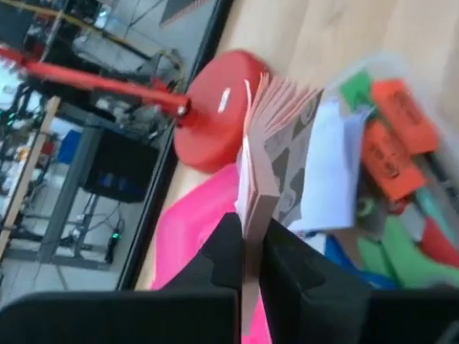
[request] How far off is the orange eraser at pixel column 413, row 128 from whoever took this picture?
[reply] roughly 17.0 cm
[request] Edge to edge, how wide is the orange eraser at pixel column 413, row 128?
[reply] roughly 1.9 cm
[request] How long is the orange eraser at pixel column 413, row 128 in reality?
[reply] roughly 4.9 cm
